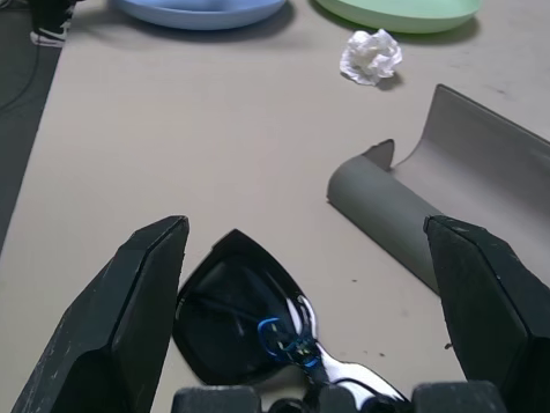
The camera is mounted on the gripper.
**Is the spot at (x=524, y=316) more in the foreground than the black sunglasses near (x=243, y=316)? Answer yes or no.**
yes

